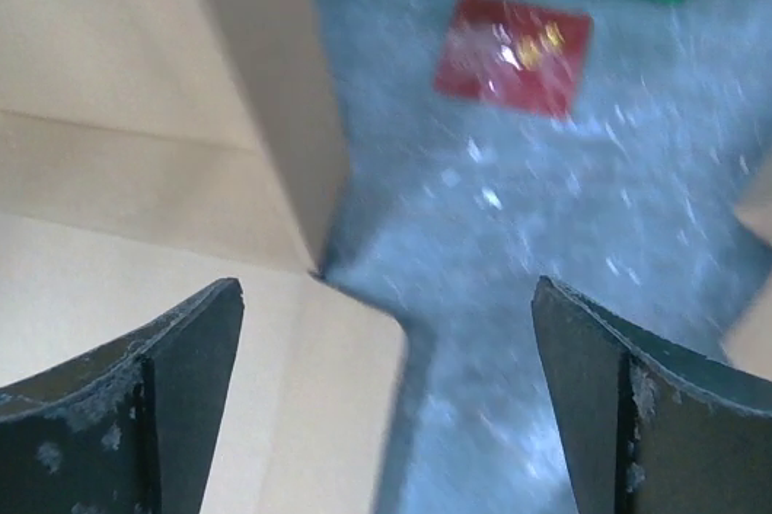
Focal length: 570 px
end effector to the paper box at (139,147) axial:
15.6cm
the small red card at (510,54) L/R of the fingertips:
right
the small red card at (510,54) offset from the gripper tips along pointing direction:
17.1cm
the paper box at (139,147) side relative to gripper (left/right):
left
